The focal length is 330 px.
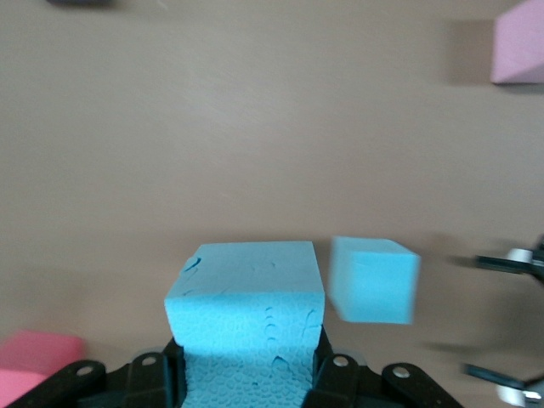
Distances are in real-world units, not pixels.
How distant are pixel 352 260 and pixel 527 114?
0.787 ft

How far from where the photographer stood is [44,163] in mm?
307

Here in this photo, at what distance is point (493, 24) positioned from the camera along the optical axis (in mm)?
315

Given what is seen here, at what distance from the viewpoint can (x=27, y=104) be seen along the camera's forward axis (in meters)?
0.30

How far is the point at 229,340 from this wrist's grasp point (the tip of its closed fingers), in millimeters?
44

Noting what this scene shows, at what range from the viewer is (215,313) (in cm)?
12.1

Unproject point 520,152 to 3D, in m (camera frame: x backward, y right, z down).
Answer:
(-0.332, 0.250, -0.056)

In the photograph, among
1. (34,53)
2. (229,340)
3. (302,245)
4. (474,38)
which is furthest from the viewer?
(474,38)

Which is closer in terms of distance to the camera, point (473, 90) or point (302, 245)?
point (302, 245)

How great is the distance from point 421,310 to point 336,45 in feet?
0.93

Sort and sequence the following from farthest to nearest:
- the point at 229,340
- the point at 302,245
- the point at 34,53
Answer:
1. the point at 34,53
2. the point at 302,245
3. the point at 229,340

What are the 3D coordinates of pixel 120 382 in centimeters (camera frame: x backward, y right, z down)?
(-11.0, -5.2, 5.9)

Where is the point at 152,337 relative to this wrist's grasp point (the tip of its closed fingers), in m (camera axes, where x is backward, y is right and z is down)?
(-0.170, -0.114, 0.071)

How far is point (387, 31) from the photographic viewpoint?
12.22 inches

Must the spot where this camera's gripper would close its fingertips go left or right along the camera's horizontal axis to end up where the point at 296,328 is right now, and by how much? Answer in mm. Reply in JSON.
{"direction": "right", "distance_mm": 18}

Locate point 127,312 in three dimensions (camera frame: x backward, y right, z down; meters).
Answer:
(-0.330, -0.148, 0.105)

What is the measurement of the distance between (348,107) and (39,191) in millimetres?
305

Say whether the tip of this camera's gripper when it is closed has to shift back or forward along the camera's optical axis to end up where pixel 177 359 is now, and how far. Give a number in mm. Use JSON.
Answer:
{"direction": "back", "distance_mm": 43}

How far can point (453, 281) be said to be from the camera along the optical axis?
1.134 ft

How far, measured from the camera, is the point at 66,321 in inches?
12.87

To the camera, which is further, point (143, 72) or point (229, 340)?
point (143, 72)

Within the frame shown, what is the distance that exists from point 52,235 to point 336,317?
29.4cm

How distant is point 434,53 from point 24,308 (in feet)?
1.55

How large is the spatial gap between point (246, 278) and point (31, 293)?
0.30 metres

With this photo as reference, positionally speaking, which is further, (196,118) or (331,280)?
(331,280)

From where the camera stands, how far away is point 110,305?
12.90 inches

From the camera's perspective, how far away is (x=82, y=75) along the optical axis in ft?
0.98
